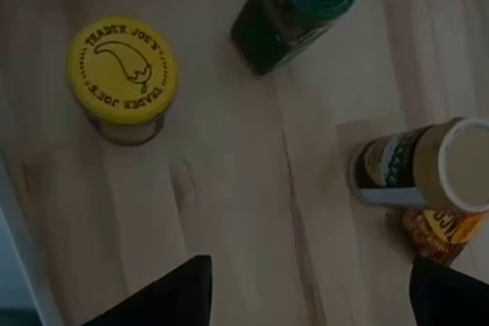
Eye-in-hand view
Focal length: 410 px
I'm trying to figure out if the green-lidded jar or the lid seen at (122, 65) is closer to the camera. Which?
lid
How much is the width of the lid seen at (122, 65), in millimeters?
46
